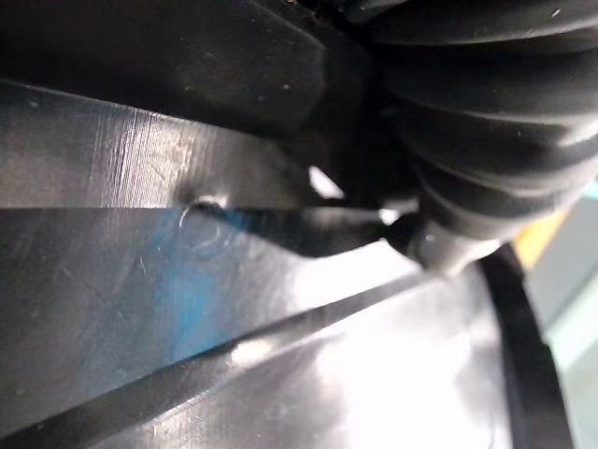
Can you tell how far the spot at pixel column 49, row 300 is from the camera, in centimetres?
about 3.8 cm
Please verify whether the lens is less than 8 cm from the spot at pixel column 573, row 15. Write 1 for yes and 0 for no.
1
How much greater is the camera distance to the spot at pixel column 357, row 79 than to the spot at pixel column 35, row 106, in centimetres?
about 3.0 cm
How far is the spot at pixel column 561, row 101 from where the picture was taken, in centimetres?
about 3.6 cm
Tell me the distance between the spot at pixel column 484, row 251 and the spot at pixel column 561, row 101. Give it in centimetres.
about 4.1 cm
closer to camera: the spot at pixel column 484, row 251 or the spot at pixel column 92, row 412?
the spot at pixel column 92, row 412
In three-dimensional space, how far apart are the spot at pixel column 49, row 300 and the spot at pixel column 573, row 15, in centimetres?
about 8.4 cm
